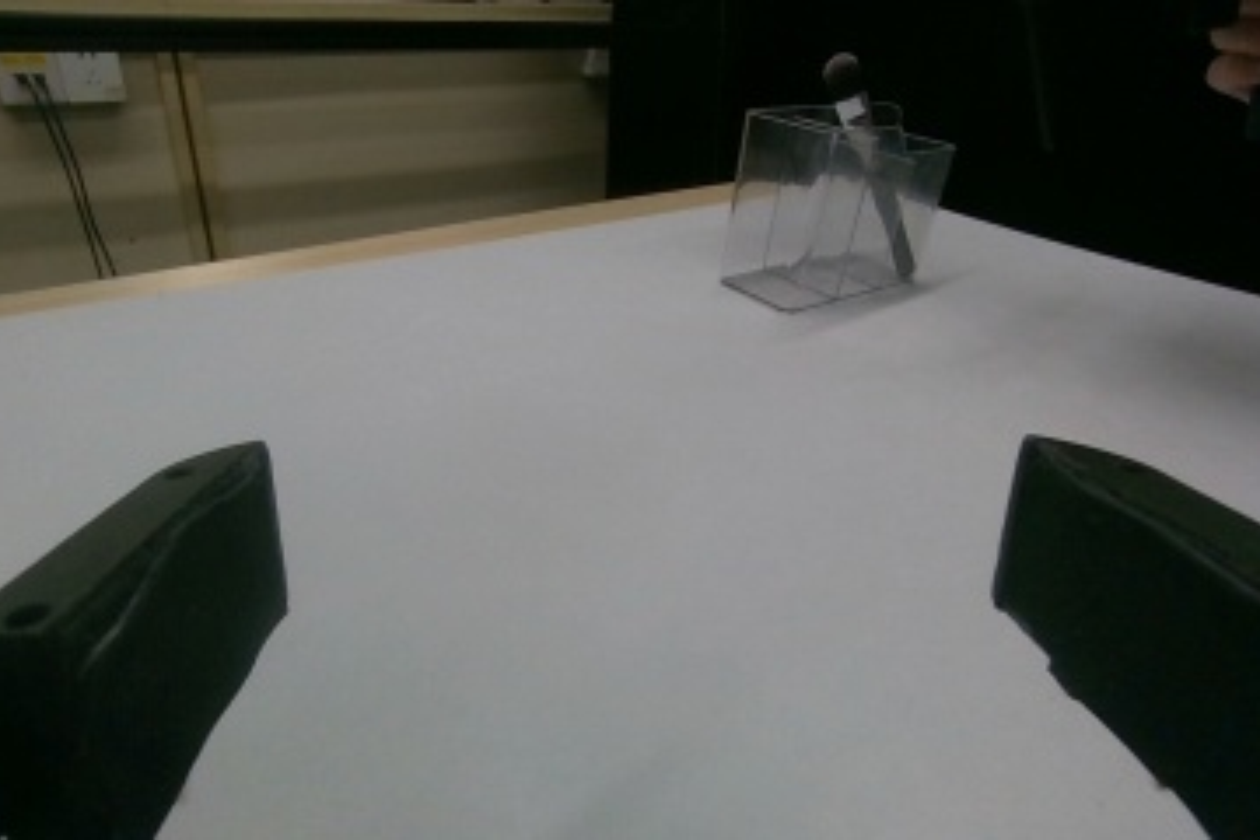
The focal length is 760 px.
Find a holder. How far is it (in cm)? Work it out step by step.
Location: (799, 218)
Edge pixels: (821, 302), (850, 130)
Apparent size = sqrt((850 - 821)**2 + (302 - 130)**2) = 174 px
Physical size ~ 9.6 cm
Depth = focal length * physical size / apparent size = 760 * 9.6 / 174 = 41.9 cm
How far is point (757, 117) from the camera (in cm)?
41.1
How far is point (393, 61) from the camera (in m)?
1.500
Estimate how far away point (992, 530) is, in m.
0.273
